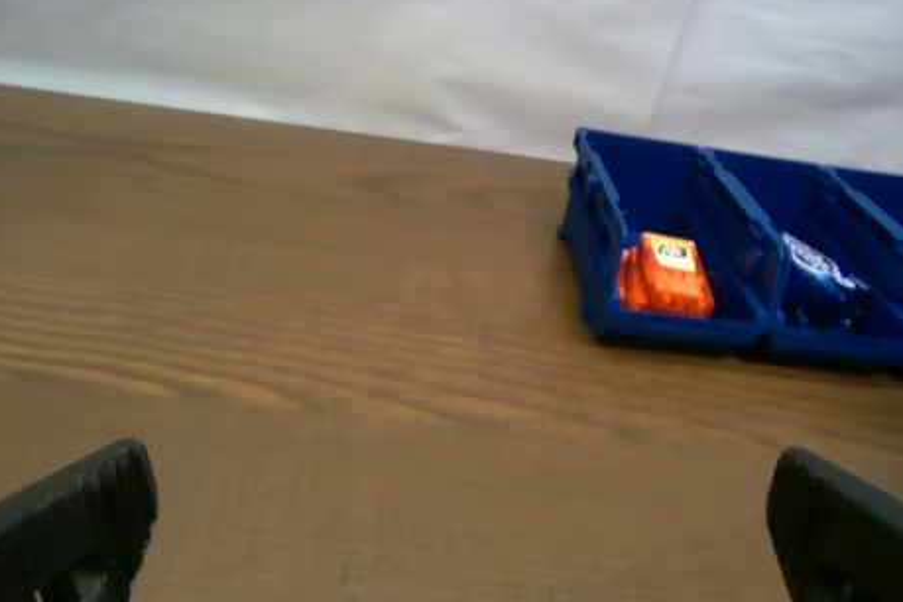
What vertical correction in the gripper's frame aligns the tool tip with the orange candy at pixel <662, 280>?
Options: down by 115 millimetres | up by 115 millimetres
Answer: down by 115 millimetres
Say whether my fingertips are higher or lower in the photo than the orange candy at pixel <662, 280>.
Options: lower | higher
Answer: lower
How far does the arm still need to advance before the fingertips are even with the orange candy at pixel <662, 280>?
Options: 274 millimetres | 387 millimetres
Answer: 274 millimetres
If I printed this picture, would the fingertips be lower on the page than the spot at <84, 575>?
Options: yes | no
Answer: no
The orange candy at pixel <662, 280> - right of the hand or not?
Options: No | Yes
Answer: Yes
